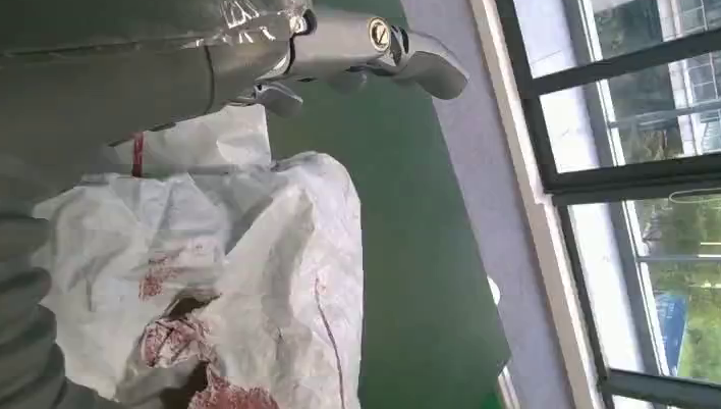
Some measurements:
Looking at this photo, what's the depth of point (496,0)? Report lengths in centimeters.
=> 230 cm
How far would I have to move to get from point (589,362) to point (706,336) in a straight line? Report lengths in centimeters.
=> 62 cm
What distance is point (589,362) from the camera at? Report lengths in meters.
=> 2.61 m
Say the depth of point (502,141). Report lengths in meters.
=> 2.33 m
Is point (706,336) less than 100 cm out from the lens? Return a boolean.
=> False
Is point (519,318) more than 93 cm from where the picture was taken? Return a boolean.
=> True
